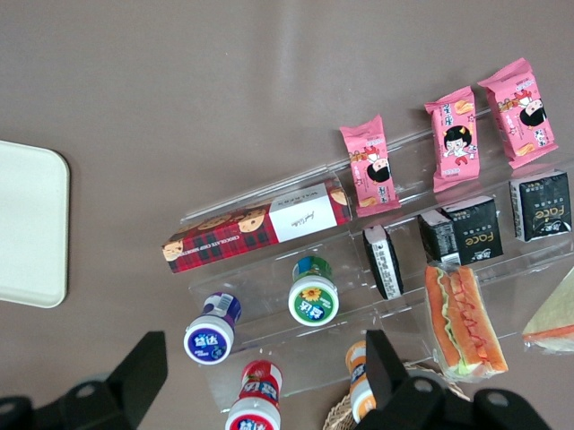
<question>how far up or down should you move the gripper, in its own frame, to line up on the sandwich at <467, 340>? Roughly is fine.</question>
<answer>0.08 metres down.</answer>
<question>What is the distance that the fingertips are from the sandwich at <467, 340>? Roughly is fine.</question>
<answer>0.23 metres.</answer>
